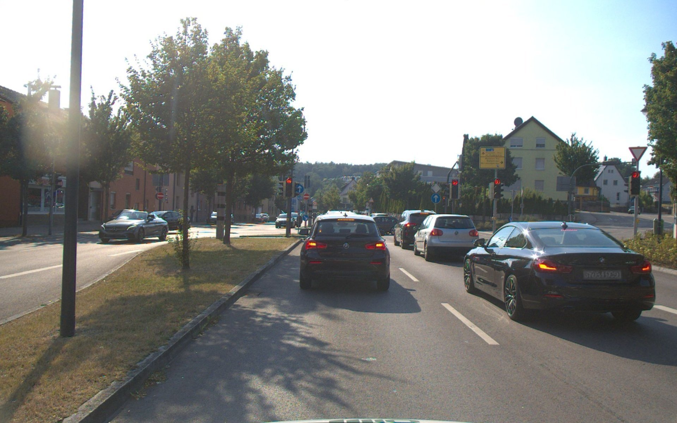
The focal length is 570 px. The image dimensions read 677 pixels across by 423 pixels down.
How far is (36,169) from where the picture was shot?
28.1 metres

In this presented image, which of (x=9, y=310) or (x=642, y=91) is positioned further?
(x=642, y=91)

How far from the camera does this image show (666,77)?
1856 cm

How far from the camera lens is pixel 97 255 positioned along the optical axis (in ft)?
60.3

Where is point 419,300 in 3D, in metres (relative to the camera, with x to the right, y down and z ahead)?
(1.31, 1.54, 9.97)

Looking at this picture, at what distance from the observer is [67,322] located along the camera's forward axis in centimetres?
684

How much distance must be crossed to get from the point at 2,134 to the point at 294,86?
14.4 m

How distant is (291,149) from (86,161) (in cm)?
1867

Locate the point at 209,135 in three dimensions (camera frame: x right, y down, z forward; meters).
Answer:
(-2.76, -1.42, 11.73)

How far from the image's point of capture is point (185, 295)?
9040mm

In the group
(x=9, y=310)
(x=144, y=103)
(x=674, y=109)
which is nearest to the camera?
(x=9, y=310)

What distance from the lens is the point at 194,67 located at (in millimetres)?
12572

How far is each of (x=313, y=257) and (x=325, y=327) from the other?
3004 millimetres

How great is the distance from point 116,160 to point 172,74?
91.3ft

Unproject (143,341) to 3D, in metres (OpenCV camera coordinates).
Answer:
(-2.06, 1.30, 5.84)

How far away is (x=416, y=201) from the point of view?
232 feet

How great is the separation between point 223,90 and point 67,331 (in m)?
7.24

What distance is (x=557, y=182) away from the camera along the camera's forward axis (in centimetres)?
6071

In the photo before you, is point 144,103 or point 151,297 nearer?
point 151,297

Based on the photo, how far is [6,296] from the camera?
959 centimetres

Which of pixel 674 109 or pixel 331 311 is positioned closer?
pixel 331 311

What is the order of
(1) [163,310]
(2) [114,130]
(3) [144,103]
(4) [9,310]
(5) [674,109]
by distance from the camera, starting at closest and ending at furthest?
(1) [163,310]
(4) [9,310]
(3) [144,103]
(5) [674,109]
(2) [114,130]

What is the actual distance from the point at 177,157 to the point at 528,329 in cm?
772
